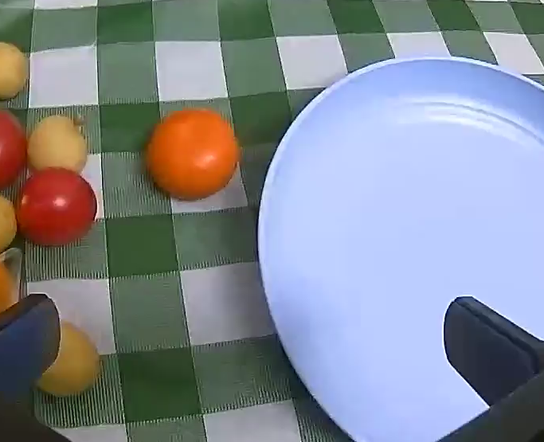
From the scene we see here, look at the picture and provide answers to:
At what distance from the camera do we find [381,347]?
0.223m

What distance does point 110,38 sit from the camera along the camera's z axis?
0.882 ft

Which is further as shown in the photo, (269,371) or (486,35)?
(486,35)

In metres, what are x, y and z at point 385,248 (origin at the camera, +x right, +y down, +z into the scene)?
(0.047, 0.012, 0.242)

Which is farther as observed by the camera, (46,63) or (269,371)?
(46,63)

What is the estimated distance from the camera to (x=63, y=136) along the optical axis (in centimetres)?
22.1

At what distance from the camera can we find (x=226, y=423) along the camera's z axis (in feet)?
0.673

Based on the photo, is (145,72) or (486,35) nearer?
(145,72)

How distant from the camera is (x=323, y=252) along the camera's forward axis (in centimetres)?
23.1

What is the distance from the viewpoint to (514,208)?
26.4cm

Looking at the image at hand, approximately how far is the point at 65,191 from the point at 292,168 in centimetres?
8.7

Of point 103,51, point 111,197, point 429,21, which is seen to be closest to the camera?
point 111,197

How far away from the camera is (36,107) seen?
0.815 ft

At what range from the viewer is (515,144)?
0.903 ft

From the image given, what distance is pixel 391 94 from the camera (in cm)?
25.4

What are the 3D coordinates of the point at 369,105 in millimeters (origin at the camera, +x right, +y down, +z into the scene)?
(42, -49, 249)

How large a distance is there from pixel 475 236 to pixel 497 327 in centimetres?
15.0

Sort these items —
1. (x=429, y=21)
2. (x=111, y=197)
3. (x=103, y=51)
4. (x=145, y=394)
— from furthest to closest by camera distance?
(x=429, y=21)
(x=103, y=51)
(x=111, y=197)
(x=145, y=394)

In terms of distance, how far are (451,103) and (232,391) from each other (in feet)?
0.533

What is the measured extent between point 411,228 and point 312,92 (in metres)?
0.082

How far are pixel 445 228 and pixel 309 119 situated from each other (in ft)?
0.259

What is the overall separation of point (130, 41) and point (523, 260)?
0.212m

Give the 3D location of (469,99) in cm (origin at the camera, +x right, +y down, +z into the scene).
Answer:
(9.5, -5.6, 26.8)
